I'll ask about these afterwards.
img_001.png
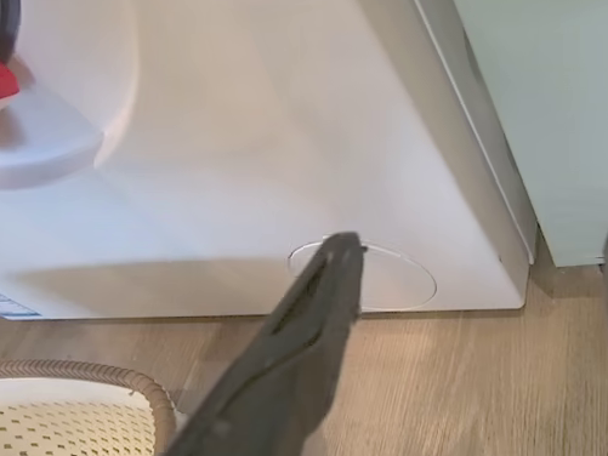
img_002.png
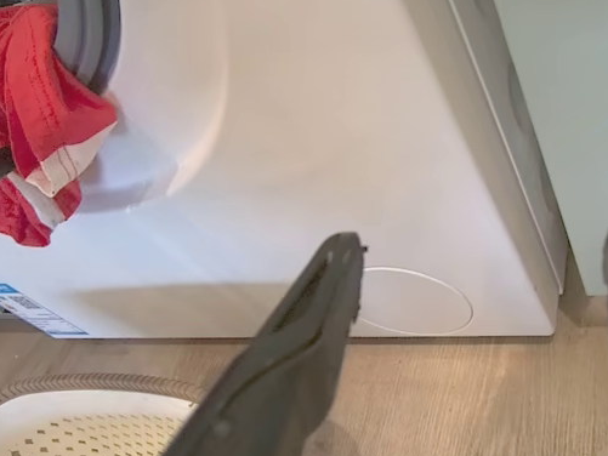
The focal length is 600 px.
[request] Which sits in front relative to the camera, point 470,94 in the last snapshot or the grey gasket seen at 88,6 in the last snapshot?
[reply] point 470,94 in the last snapshot
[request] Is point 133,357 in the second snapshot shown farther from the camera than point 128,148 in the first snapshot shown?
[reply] Yes
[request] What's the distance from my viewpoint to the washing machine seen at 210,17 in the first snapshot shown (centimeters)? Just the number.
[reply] 26.8
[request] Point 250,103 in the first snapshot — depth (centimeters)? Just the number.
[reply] 31.2
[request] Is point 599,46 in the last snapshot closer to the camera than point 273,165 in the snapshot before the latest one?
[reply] Yes
